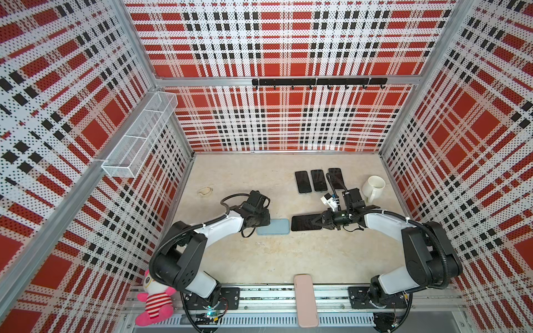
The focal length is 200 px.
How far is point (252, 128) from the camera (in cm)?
115.7
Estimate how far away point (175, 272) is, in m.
0.438
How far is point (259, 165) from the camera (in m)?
1.180
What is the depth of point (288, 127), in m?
1.165
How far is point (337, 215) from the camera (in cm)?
78.7
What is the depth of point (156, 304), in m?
0.686
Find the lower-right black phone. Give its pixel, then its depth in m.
(319, 184), 1.067 m
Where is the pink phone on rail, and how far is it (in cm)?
(307, 308), 71.1 cm
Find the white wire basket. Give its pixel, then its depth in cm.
(128, 154), 70.8 cm
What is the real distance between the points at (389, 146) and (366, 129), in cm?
17.3
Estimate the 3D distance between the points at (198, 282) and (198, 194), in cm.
54.5
